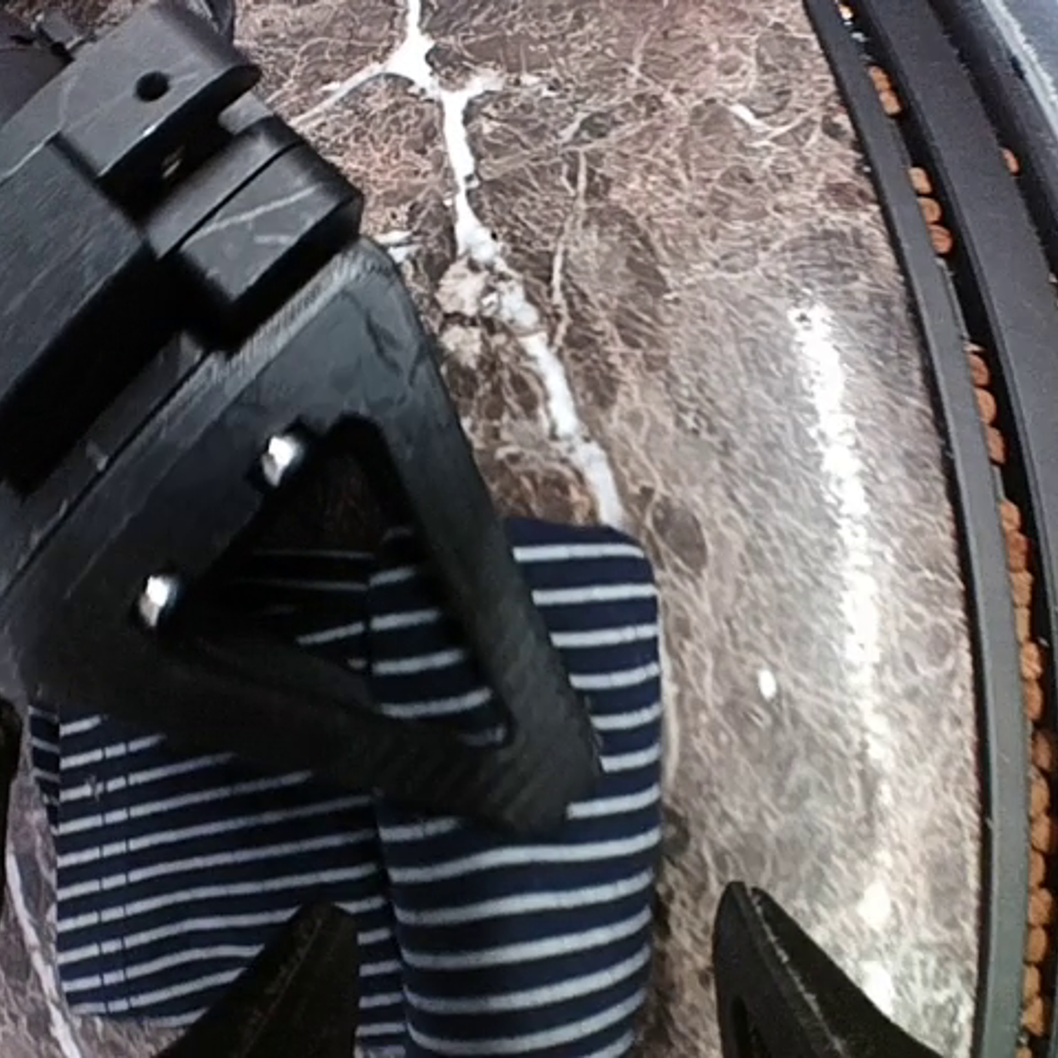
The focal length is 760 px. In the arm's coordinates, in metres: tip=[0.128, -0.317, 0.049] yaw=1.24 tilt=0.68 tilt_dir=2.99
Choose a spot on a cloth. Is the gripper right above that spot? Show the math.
Cloth: pixel (505, 946)
Where the gripper would land: (545, 917)
Offset right in the image ~ -0.006 m
Offset up in the image ~ -0.004 m
Image right, in the arm's axes = (cos(yaw), sin(yaw)) = (cos(1.24), sin(1.24)) = (0.325, 0.946)
Image up, in the arm's axes = (-sin(yaw), cos(yaw)) = (-0.946, 0.325)
Move = offset right * image right + offset up * image up = -0.006 * (0.325, 0.946) + (-0.004) * (-0.946, 0.325) = (0.002, -0.007) m
Goal = tip + move = (0.128, -0.317) + (0.002, -0.007) = (0.130, -0.324) m
Length of the move = sqrt(0.002**2 + (-0.007)**2) = 0.007 m
Lined up (within 0.02 m)? 0.007 < 0.02, so yes
